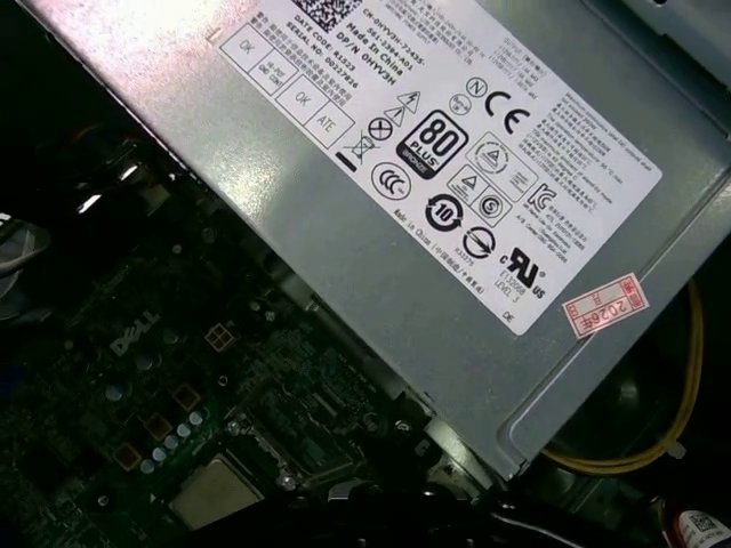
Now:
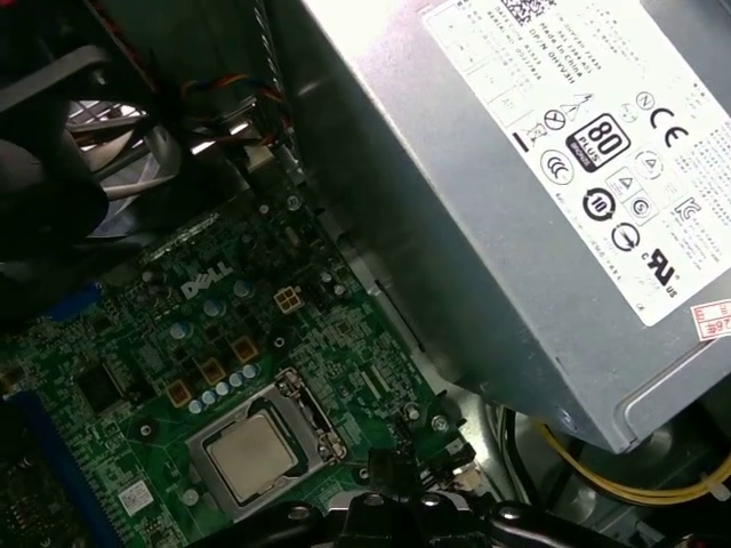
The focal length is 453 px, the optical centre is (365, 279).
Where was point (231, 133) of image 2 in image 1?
[120, 179]
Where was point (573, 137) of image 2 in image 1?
[404, 144]
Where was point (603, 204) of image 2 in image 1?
[449, 212]
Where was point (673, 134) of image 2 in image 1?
[513, 118]
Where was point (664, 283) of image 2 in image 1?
[529, 285]
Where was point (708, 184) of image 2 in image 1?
[560, 165]
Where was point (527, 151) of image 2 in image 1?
[355, 170]
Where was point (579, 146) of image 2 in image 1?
[412, 152]
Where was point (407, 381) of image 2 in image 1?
[360, 393]
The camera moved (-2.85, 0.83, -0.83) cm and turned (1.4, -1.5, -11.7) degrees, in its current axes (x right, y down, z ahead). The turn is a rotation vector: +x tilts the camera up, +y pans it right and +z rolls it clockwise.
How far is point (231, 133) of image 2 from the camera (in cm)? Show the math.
Same point in image 1: (120, 179)
Lens distortion: small
With the camera's turn undone = (120, 179) rotated by (-1.4, 1.5, 11.7) degrees = (160, 146)
Parallax in x = 160 − 231 = -71 px
Pixels from centre = 160 − 365 = -205 px
Depth = (focal length × move right − pixels from centre × move ahead) / parallax = (453 × (-2.85) − (-205) × (-0.83)) / (-71) = (-1291.05 − 170.15) / (-71) = -1461.2 / (-71) = 20.6 cm
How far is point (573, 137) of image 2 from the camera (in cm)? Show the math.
Same point in image 1: (404, 144)
Lens distortion: small
With the camera's turn undone = (404, 144) rotated by (-1.4, 1.5, 11.7) degrees = (441, 167)
Parallax in x = 441 − 573 = -132 px
Pixels from centre = 441 − 365 = 76 px
Depth = (focal length × move right − pixels from centre × move ahead) / parallax = (453 × (-2.85) − 76 × (-0.83)) / (-132) = (-1291.05 − (-63.08)) / (-132) = -1227.97 / (-132) = 9.3 cm
